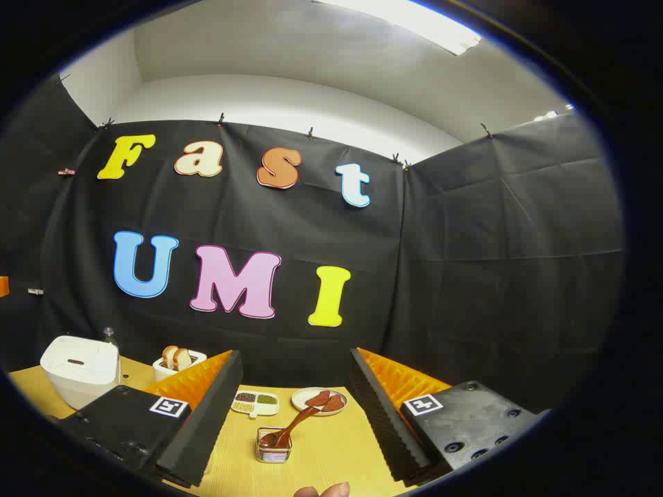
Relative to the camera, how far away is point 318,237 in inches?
39.17

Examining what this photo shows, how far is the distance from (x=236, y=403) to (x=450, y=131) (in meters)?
3.29

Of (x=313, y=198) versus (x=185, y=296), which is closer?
(x=185, y=296)

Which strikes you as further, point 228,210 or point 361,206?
point 361,206

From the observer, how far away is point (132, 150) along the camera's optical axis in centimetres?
68.7

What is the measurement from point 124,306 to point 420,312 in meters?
1.34

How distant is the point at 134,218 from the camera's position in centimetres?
68.1

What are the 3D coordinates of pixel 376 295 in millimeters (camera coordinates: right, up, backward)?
(232, -261, -1071)

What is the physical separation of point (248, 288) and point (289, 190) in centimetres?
54.0

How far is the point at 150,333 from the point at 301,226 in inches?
35.05

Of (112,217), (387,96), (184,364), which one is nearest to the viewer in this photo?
(184,364)

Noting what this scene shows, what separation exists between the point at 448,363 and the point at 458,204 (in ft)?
2.55

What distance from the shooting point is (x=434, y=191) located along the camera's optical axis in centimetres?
103.7

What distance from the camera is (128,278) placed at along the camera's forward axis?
2.068 ft

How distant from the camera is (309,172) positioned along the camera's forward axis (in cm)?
103.7

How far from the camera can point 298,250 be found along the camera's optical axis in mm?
947

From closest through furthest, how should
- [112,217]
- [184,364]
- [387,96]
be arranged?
1. [184,364]
2. [112,217]
3. [387,96]

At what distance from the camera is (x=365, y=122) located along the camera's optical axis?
1.47 m

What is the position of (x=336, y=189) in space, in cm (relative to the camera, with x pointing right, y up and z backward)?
(3.3, 33.8, -108.6)

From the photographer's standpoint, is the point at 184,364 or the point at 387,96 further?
the point at 387,96

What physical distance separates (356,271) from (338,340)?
0.38 meters

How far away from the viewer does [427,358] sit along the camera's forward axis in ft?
2.61

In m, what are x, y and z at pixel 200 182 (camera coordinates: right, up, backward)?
(-0.574, 0.346, -0.824)
